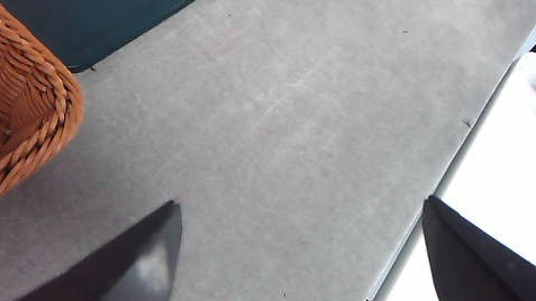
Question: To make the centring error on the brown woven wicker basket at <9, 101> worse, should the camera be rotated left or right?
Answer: right

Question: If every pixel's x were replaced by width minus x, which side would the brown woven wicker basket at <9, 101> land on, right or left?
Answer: right

